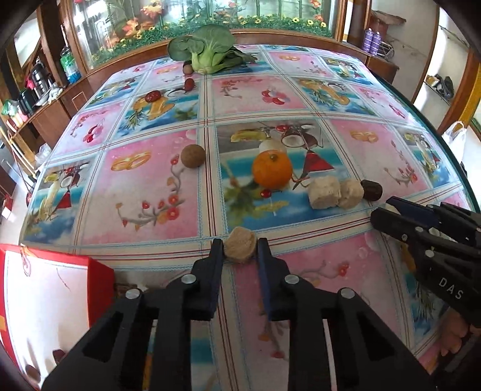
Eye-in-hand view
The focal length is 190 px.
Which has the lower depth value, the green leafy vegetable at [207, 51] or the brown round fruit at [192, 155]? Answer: brown round fruit
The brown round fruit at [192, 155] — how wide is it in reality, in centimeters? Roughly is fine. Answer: 2
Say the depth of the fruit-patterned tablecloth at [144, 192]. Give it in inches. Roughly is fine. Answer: 6
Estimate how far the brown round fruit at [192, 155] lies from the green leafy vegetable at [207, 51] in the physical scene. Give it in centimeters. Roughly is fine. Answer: 25
